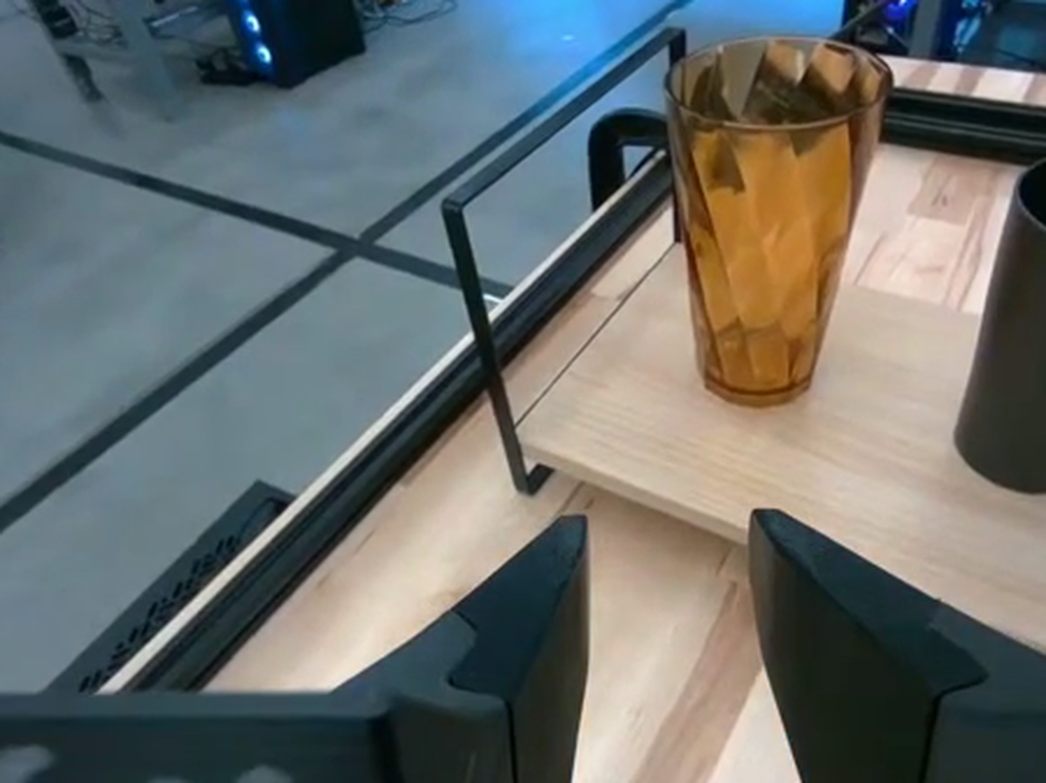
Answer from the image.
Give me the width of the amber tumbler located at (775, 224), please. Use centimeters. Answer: 8 centimeters
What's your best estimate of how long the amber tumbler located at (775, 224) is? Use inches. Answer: 7 inches
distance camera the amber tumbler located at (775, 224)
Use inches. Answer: 12 inches
